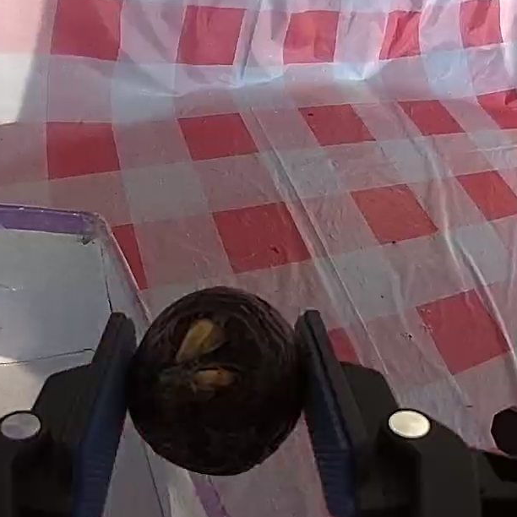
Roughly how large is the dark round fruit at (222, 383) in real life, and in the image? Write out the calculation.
Physical span ~ 3.7 cm
Opposite edges: (141, 340), (295, 422)
Span in pixels = sqrt((295 - 141)**2 + (422 - 340)**2) = 174 px
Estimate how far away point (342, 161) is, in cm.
43.2
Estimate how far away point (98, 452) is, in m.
0.08
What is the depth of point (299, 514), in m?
0.23
